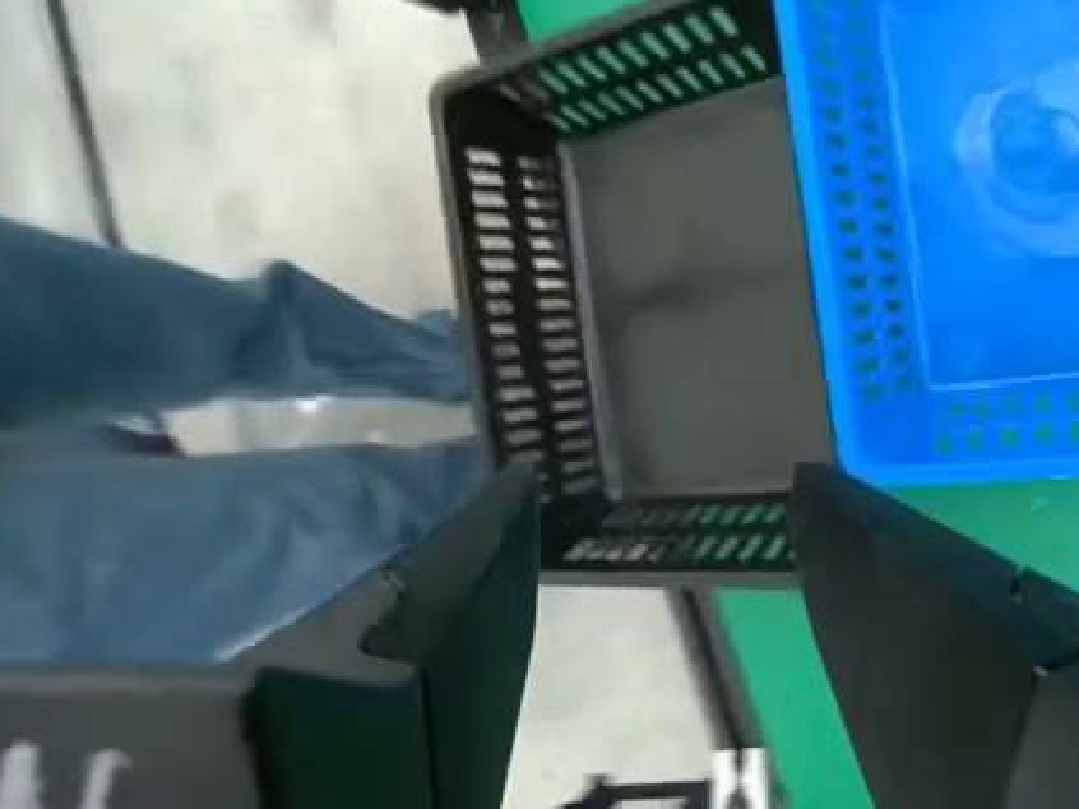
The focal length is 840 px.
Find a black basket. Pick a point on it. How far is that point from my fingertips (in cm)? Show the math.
Where the fingertips would meet: pixel (666, 499), depth ≈ 10.9 cm
Black basket: pixel (613, 133), depth ≈ 29.4 cm
Forward = object depth − fingertip depth = 29.4 − 10.9 = 18.5 cm
Right of the fingertips ≈ -0.1 cm
Down from the fingertips ≈ -9.7 cm
Straight-line distance = √(forward² + right² + down²) = √(18.5² + (-0.1)² + (-9.7)²) = 20.9 cm
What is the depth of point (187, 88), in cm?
175.2
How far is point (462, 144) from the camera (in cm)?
25.8
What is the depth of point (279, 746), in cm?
3.7
